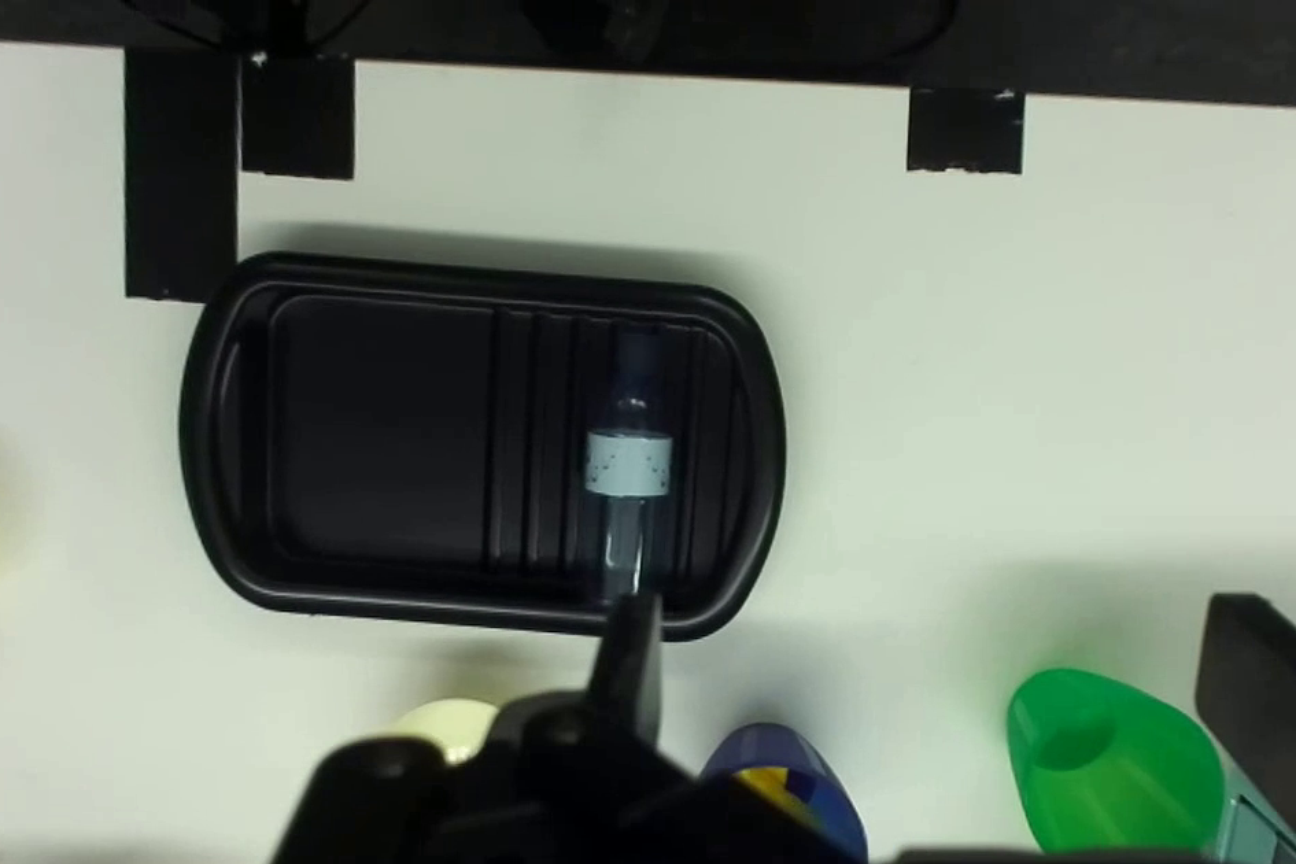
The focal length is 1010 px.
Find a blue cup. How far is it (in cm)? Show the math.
Position in the image: (768, 748)
Edge pixels: (724, 739), (856, 810)
Span in the image = sqrt((856 - 724)^2 + (810 - 739)^2) = 150 px
True span: about 7.0 cm
Distance from the camera = focal length * true span / span in the image = 1010 * 7.0 / 150 = 47.1 cm
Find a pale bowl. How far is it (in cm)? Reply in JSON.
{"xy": [450, 720], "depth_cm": 45.8}
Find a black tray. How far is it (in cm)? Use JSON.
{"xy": [386, 425], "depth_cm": 45.8}
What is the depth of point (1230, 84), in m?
1.123
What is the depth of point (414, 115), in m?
0.437
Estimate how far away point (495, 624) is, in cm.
44.5
